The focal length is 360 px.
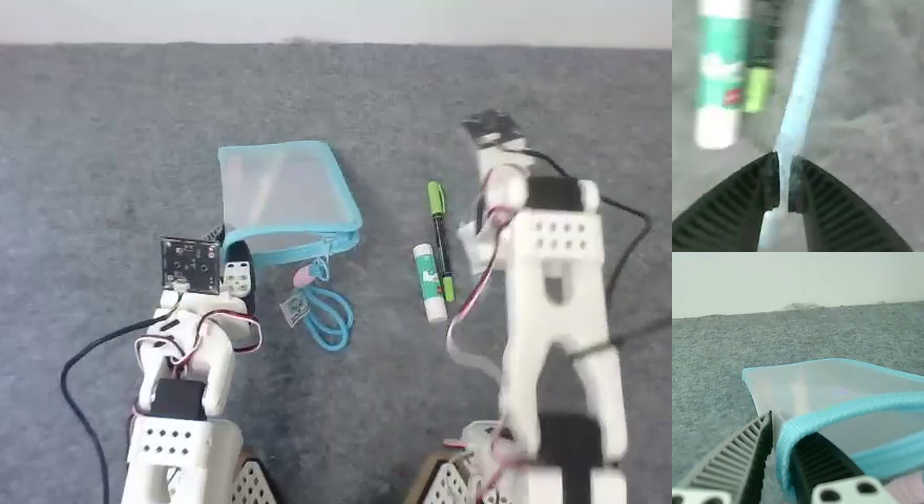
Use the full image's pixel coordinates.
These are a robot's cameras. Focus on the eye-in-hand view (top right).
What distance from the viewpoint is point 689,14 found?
0.190 m

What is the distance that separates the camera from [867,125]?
21.1cm

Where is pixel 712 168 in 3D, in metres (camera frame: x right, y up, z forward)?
(-0.051, -0.025, 0.218)

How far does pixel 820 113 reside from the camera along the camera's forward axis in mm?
209

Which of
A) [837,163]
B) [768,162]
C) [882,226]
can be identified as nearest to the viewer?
[882,226]

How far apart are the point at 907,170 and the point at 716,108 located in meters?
0.120

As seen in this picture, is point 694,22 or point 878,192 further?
point 878,192

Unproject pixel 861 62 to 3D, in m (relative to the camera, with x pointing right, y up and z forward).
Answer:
(0.036, 0.036, 0.199)

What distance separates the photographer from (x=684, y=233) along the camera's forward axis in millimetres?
92

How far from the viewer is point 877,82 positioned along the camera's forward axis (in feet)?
0.666

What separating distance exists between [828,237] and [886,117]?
0.127m

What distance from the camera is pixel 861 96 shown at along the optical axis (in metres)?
0.206

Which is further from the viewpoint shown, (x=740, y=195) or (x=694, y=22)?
(x=694, y=22)

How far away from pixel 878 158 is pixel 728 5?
0.122 m

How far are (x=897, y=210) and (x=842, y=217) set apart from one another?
140mm

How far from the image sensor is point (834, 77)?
202mm

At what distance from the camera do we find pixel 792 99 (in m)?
0.198
